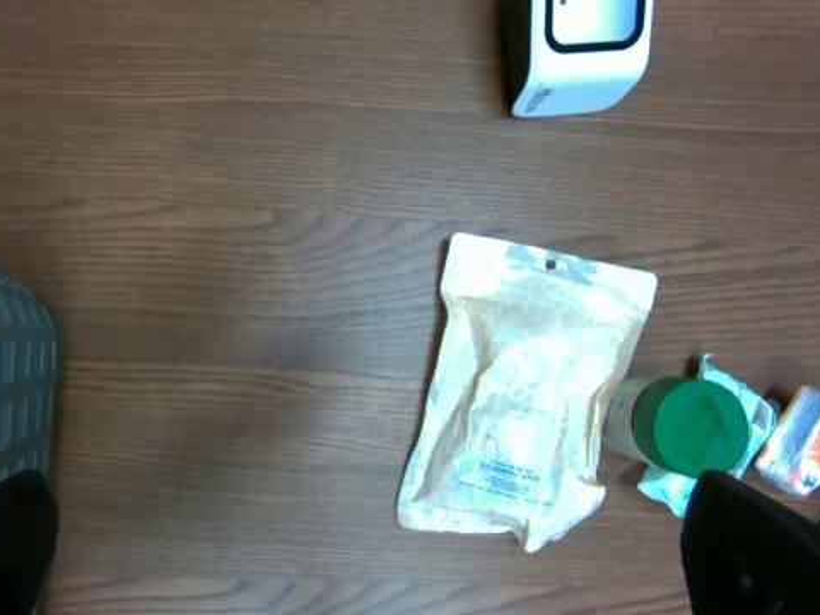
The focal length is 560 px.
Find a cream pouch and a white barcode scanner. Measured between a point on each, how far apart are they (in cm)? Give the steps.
Cream pouch: at (525, 402), depth ≈ 41.2 cm
White barcode scanner: at (576, 52), depth ≈ 38.8 cm
Offset in the image plane ≈ 25.2 cm
Depth offset = 41.2 - 38.8 = 2.4 cm
Total distance = √(offset in the image plane² + depth offset²) = √(25.2² + 2.4²) = 25.3 cm
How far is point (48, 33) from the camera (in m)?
0.428
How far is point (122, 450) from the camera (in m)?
0.418
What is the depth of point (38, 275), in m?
0.419
